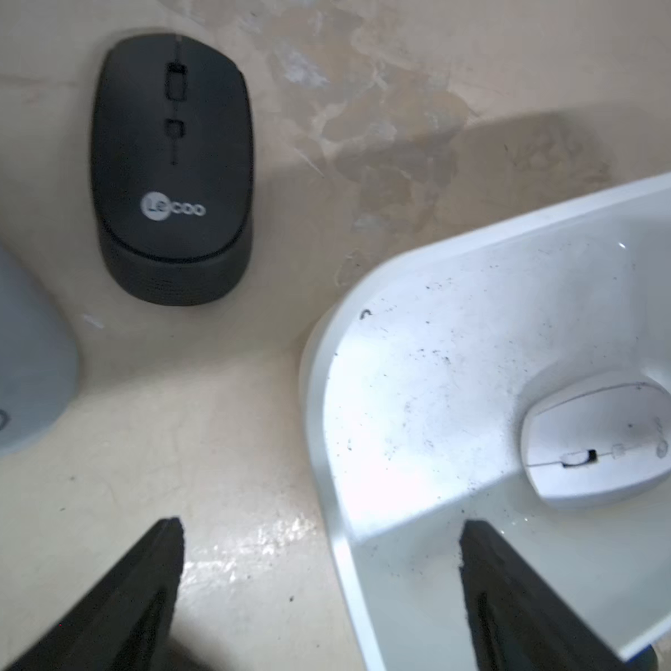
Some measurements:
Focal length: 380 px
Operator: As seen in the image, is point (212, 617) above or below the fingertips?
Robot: below
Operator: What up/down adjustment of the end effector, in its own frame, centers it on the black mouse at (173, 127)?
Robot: up 8.7 cm
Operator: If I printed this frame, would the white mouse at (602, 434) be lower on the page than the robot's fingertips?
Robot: no
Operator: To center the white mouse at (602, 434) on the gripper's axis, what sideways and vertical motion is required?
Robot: right 14.2 cm, down 4.5 cm
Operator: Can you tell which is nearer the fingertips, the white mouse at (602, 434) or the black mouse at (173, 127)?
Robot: the black mouse
